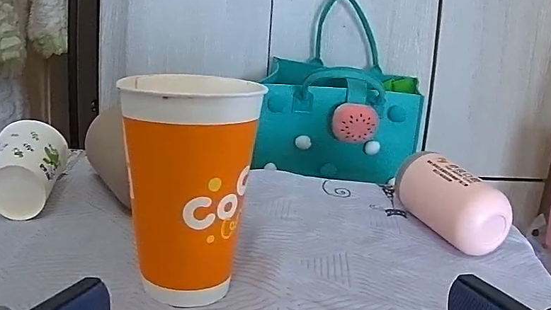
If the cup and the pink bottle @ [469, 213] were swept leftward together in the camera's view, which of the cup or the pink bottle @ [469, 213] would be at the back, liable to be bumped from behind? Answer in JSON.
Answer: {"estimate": "the pink bottle"}
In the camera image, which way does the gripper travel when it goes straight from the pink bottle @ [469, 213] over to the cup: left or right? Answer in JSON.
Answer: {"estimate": "left"}
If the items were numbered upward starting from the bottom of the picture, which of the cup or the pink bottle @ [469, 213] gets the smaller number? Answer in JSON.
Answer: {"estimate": "the pink bottle"}
